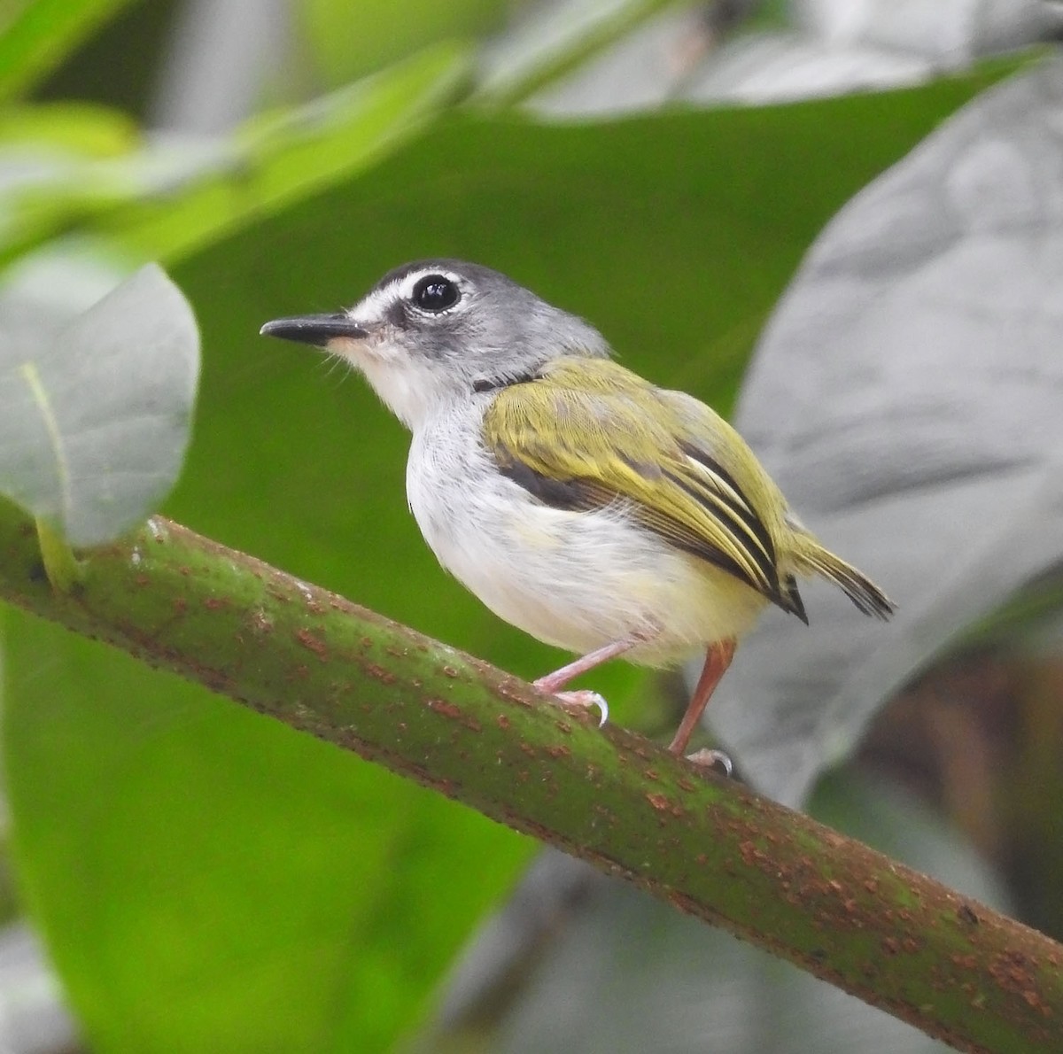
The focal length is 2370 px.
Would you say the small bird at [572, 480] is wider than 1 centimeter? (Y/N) Y
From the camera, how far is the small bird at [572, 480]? 22 centimeters
